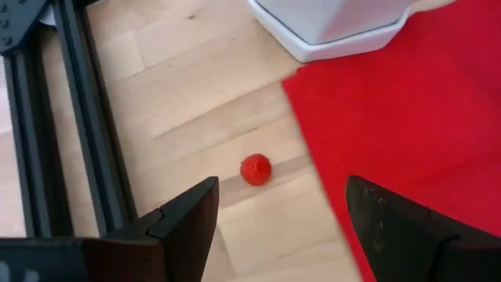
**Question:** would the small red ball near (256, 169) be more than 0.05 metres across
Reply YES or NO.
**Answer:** NO

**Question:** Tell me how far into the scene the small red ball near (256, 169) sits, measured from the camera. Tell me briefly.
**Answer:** The distance between the lens and the small red ball near (256, 169) is 17.1 centimetres.

